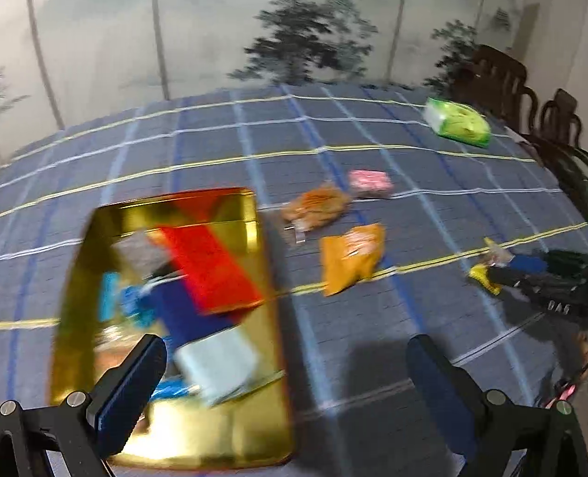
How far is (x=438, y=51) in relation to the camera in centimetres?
108.2

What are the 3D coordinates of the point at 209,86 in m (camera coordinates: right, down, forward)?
(-0.327, -0.603, 0.979)

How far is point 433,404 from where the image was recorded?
7.6cm

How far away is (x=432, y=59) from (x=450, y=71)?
0.493ft

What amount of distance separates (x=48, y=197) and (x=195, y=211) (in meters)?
0.293

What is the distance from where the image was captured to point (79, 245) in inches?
8.29

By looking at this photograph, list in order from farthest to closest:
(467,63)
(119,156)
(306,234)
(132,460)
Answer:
1. (467,63)
2. (119,156)
3. (306,234)
4. (132,460)

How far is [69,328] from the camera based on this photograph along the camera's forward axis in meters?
0.174

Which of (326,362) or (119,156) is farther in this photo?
(119,156)

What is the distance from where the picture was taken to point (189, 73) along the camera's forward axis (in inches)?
35.91

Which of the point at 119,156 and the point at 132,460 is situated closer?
the point at 132,460

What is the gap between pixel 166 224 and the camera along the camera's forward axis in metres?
0.282

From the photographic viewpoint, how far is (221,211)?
287 millimetres

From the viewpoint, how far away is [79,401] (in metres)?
0.056

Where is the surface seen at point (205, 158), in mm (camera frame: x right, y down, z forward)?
(-125, -115, 385)

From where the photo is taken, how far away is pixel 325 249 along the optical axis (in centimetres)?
27.8

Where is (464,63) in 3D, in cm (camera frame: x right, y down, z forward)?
(87.7, -91.6, 107.6)

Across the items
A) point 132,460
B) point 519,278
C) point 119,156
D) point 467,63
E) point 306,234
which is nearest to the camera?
point 132,460

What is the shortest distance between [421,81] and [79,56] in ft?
5.075

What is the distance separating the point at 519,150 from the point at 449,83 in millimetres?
951

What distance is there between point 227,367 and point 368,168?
323mm

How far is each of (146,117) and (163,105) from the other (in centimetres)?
5.9

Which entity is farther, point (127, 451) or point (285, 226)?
point (285, 226)
